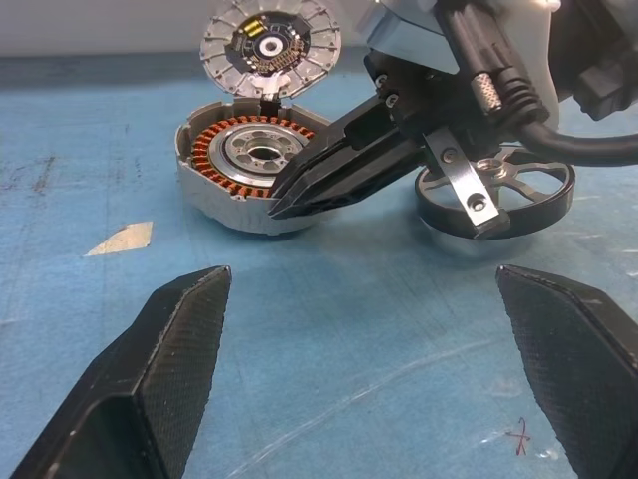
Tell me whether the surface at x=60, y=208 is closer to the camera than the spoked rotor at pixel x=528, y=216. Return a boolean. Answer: False
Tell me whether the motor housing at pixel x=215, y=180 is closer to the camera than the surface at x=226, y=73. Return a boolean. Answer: True
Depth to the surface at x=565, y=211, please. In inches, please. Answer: 7.7
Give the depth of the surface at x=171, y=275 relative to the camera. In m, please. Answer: 0.178
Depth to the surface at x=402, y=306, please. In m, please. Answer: 0.169
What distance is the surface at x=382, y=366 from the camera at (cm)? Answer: 14.4
